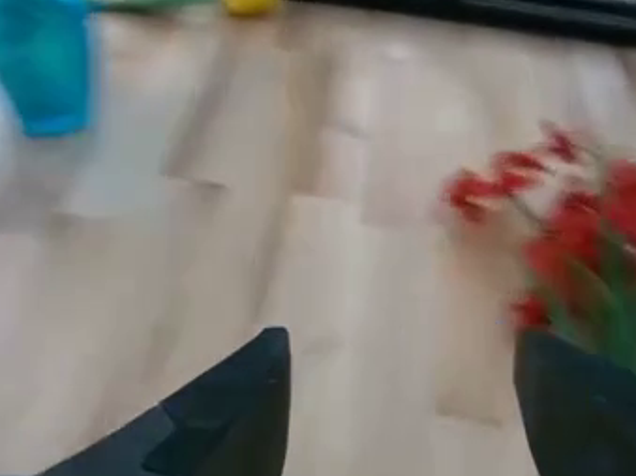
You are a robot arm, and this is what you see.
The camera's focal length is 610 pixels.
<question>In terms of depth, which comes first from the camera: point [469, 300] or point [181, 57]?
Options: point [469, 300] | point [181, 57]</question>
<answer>point [469, 300]</answer>
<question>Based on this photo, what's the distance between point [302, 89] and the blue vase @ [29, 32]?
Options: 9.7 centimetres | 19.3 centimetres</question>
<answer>19.3 centimetres</answer>
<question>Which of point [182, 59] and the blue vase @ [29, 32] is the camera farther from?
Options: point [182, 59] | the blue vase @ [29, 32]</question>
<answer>point [182, 59]</answer>
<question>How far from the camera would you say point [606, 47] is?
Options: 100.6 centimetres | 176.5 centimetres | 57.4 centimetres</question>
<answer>57.4 centimetres</answer>
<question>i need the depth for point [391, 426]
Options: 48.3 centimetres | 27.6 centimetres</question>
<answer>27.6 centimetres</answer>
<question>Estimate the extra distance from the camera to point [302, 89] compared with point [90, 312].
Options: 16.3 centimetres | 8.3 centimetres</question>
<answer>16.3 centimetres</answer>
